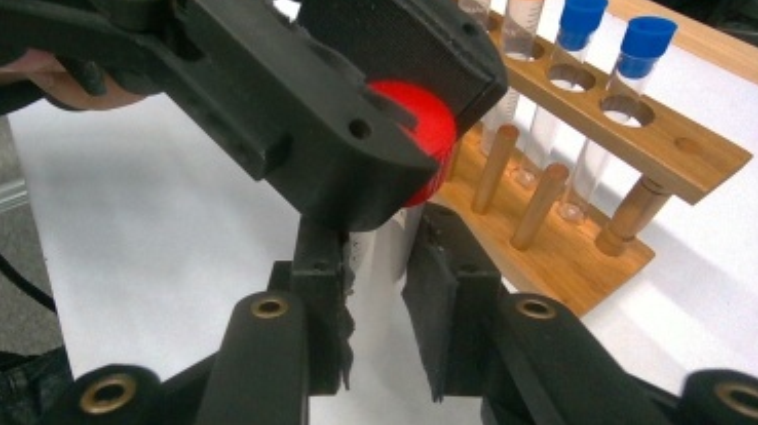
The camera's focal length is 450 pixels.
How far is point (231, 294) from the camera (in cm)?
23.8
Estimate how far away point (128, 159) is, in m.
0.30
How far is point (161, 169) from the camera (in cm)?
29.8
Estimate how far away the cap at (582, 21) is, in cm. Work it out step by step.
Actual span: about 1.6 cm
Edges: (561, 16), (599, 26)
Span in the image = sqrt((599 - 561)^2 + (26 - 16)^2) = 39 px
Depth = focal length * actual span / span in the image = 450 * 1.6 / 39 = 18.5 cm
